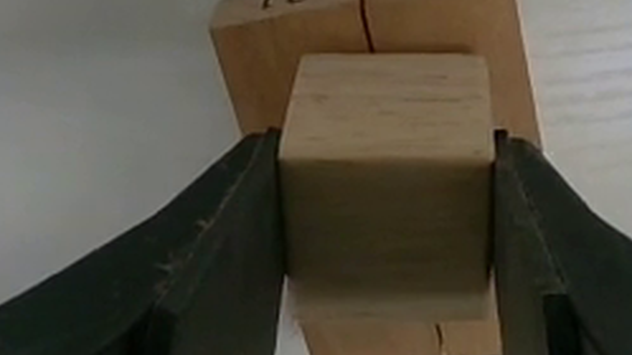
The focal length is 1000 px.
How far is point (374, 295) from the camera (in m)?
0.144
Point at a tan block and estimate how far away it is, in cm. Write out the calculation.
Location: (389, 133)
Endpoints: (387, 57), (387, 318)
Apparent size = 318 - 57 = 261 px
Actual size ≈ 3.9 cm
Depth = focal length × actual size / apparent size = 1000 × 3.9 / 261 = 14.9 cm
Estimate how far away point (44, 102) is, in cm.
17.7
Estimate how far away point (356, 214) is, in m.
0.138
